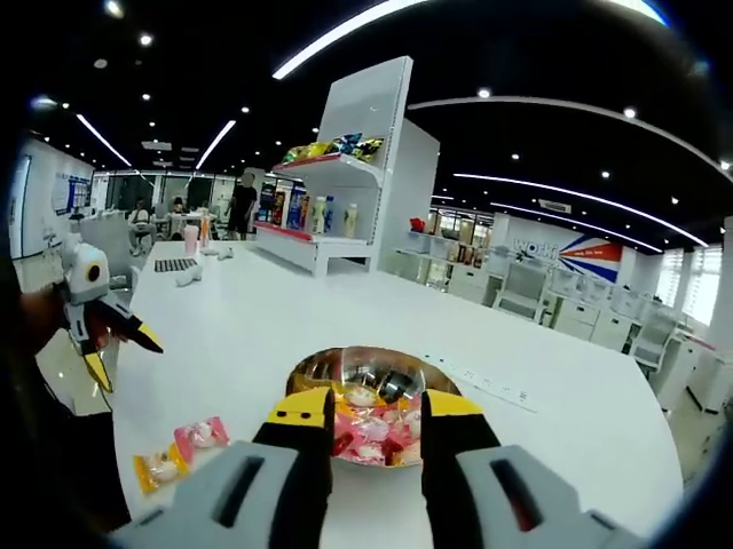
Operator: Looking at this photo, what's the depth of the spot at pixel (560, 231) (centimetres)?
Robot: 595.0 cm, roughly.
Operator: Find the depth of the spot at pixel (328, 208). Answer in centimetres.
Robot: About 131.3 cm from the camera.
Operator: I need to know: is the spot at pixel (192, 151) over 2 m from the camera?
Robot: yes
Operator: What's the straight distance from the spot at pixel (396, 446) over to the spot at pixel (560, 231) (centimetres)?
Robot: approx 830.9 cm
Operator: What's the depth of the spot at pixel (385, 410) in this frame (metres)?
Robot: Close to 0.264 m.
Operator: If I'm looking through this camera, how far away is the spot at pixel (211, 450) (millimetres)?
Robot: Around 174 mm.
